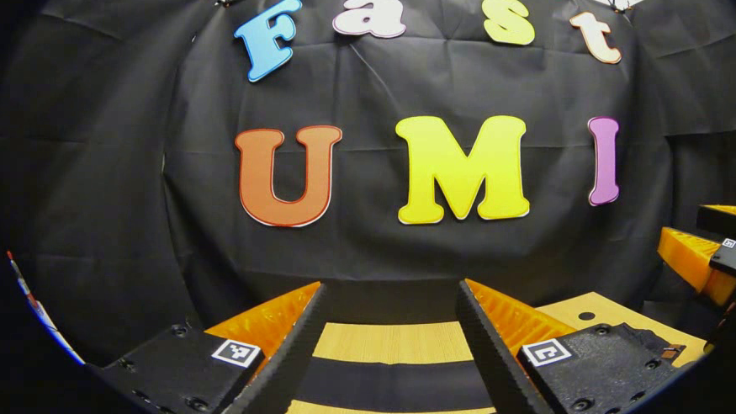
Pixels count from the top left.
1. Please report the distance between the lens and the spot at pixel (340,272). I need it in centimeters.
Roughly 64.7 centimeters.
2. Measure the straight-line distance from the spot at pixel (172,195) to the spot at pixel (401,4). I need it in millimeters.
Just about 934 millimeters.
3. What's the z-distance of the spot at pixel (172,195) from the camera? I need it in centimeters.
Its depth is about 66.9 centimeters.
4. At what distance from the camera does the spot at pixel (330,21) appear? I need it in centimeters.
It's about 58.6 centimeters away.
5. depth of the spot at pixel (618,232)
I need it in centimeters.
It's 52.9 centimeters away.
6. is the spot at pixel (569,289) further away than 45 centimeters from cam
Yep.
